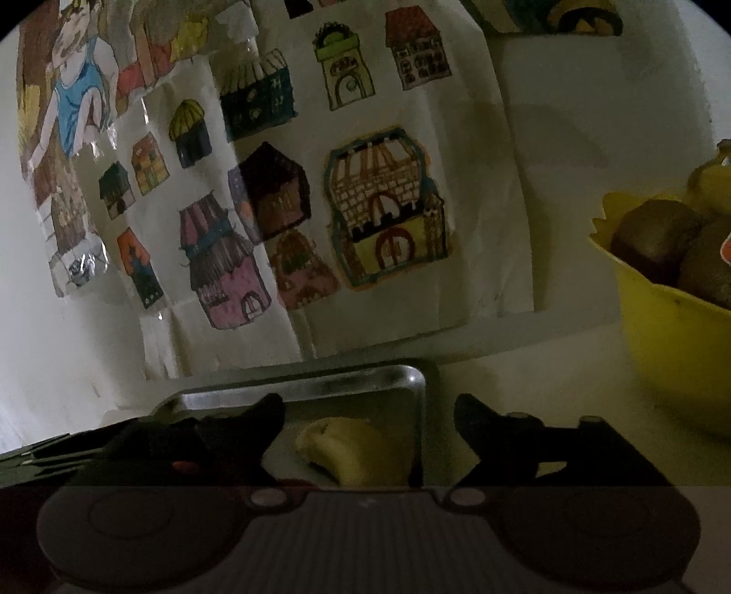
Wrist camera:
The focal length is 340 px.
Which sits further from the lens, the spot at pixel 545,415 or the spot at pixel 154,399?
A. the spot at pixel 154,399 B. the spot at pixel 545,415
A. the spot at pixel 154,399
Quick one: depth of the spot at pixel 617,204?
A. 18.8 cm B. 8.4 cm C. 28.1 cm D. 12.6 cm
A. 18.8 cm
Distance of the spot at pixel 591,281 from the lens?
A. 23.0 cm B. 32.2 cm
A. 23.0 cm
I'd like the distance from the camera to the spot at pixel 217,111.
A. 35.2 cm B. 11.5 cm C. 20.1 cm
C. 20.1 cm
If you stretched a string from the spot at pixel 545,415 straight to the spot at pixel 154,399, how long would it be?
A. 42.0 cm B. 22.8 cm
A. 42.0 cm
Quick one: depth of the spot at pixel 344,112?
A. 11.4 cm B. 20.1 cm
B. 20.1 cm
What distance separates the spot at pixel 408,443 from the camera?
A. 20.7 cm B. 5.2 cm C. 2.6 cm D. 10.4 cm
A. 20.7 cm
